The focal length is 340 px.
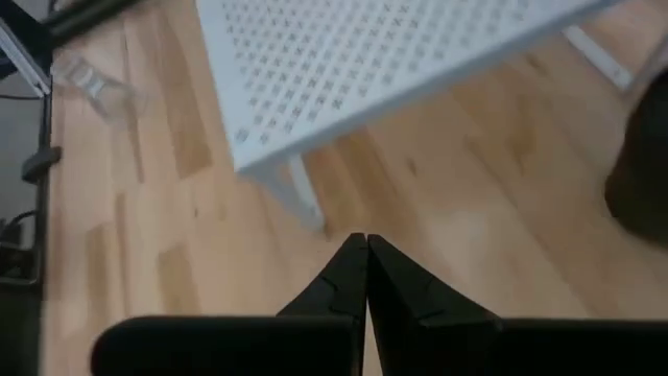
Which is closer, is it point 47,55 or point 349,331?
point 349,331

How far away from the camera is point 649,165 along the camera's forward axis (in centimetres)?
19.8

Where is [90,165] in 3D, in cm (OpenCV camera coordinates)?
(-32.0, -3.4, 44.3)

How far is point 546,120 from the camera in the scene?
0.304m

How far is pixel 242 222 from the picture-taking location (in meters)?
0.346

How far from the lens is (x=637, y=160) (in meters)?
0.206

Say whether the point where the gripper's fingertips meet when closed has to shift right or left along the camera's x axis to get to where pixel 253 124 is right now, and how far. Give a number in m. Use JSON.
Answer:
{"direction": "left", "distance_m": 0.061}

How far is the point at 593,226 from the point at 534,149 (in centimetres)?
7.7

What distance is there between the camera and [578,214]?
0.267m

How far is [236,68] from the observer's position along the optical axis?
0.237 meters

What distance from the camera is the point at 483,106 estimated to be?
32.7cm

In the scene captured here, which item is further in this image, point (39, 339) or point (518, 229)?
point (39, 339)

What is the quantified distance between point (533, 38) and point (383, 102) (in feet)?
0.297

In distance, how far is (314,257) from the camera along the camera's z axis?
312 millimetres

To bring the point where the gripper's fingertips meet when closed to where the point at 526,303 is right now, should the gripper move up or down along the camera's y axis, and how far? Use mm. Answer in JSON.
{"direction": "down", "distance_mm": 65}

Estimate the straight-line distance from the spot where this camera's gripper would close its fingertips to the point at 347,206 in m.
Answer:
0.214

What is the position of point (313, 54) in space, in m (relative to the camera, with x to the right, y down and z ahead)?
(-0.014, -0.089, 0.222)

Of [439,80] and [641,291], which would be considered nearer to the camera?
[439,80]

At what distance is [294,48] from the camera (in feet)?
0.752

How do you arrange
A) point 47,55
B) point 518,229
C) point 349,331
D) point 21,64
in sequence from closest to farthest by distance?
point 349,331 → point 518,229 → point 21,64 → point 47,55

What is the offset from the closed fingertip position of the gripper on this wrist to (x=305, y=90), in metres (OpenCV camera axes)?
(-0.029, -0.081, 0.102)

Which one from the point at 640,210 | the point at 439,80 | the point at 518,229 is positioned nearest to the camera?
the point at 439,80

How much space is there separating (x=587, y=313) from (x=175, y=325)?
0.292 m

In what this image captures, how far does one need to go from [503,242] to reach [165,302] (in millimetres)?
316

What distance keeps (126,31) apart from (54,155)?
0.231 metres

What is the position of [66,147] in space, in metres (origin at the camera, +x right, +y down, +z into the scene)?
(-0.374, -0.061, 0.472)

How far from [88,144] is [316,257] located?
374 mm
